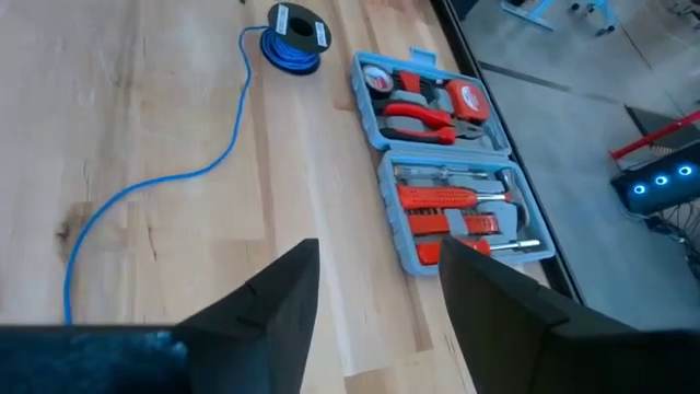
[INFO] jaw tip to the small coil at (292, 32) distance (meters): 0.299
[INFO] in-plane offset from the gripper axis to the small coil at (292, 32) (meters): left: 0.067; up: 0.085
